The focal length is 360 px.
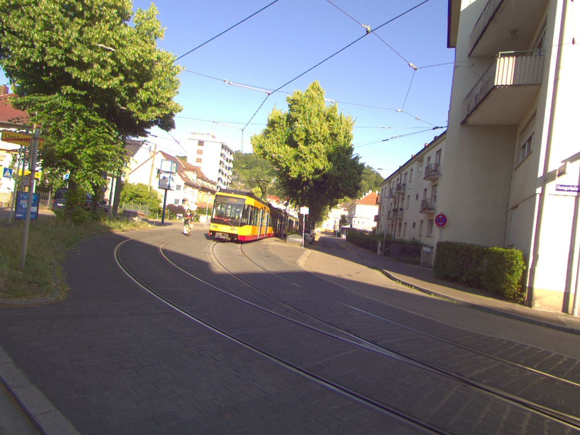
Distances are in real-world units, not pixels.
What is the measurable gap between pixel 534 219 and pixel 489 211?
513 cm

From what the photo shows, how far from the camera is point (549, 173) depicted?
10182mm

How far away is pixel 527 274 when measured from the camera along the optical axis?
10.5 metres

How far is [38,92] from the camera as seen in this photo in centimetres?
1589

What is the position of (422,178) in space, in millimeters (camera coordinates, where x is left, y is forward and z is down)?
(-13005, 34728, -3720)

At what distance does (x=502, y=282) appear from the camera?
11019mm

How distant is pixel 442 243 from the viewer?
1511cm

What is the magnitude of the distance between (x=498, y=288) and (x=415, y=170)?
2819 centimetres

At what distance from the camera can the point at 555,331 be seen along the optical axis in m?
7.96

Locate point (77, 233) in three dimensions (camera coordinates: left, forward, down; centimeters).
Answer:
(827, 1427, 61)

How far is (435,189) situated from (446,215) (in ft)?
52.4

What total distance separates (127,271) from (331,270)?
8051 mm

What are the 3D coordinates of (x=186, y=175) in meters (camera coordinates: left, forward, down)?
(21.87, 77.08, -8.61)

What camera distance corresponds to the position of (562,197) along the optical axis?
33.2 feet

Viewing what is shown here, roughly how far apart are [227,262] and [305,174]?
16.0m

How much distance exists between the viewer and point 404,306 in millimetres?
8595

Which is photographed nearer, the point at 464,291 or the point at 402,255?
the point at 464,291

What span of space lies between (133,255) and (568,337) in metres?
11.6

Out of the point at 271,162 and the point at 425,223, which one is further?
the point at 271,162

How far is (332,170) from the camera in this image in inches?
1125

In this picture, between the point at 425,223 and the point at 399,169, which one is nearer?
the point at 425,223

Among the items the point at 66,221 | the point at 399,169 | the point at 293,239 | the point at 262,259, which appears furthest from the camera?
the point at 399,169

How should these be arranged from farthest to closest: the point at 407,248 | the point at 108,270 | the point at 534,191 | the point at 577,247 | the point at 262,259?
the point at 407,248 → the point at 262,259 → the point at 534,191 → the point at 577,247 → the point at 108,270
